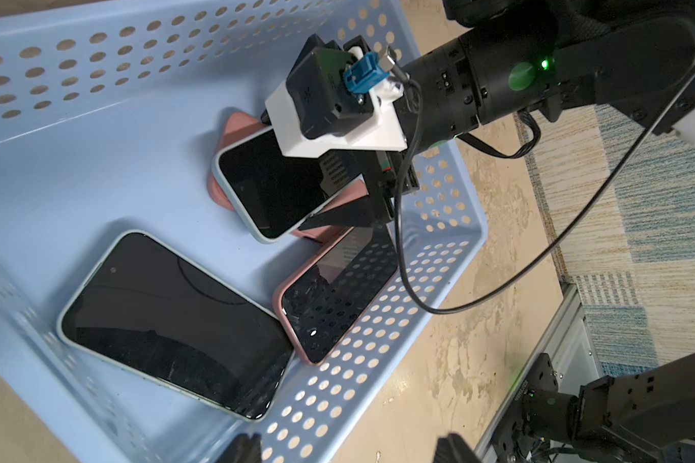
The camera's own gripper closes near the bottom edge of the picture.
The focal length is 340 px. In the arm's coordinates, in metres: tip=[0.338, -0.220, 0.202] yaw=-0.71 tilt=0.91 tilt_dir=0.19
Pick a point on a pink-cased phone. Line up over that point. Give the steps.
Pink-cased phone: at (242, 124)
Spot straight below the gripper: (191, 381)
Error right in the picture ≈ 0.021 m
Error up in the picture ≈ 0.181 m
Picture right, in the arm's axes = (cos(yaw), sin(yaw)) = (cos(-0.71), sin(-0.71)) = (0.758, -0.652)
Picture up, in the arm's axes = (-sin(yaw), cos(yaw)) = (0.652, 0.758)
Move = error right * picture right + error up * picture up = 0.021 * (0.758, -0.652) + 0.181 * (0.652, 0.758) = (0.134, 0.124) m
Goal = tip + move = (0.338, -0.220) + (0.134, 0.124) = (0.472, -0.096) m
Length of the move = sqrt(0.134^2 + 0.124^2) = 0.183 m
Lined up before the move (within 0.02 m)? 0.183 >= 0.02, so no
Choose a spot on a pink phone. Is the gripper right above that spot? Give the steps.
Pink phone: at (327, 294)
Spot straight below the gripper: (191, 381)
Error right in the picture ≈ 0.100 m
Error up in the picture ≈ 0.058 m
Picture right, in the arm's axes = (cos(yaw), sin(yaw)) = (cos(-0.71), sin(-0.71)) = (0.758, -0.652)
Picture up, in the arm's axes = (-sin(yaw), cos(yaw)) = (0.652, 0.758)
Move = error right * picture right + error up * picture up = 0.100 * (0.758, -0.652) + 0.058 * (0.652, 0.758) = (0.114, -0.021) m
Goal = tip + move = (0.338, -0.220) + (0.114, -0.021) = (0.452, -0.241) m
Length of the move = sqrt(0.114^2 + (-0.021)^2) = 0.116 m
Lined up (within 0.02 m)? 0.116 >= 0.02, so no
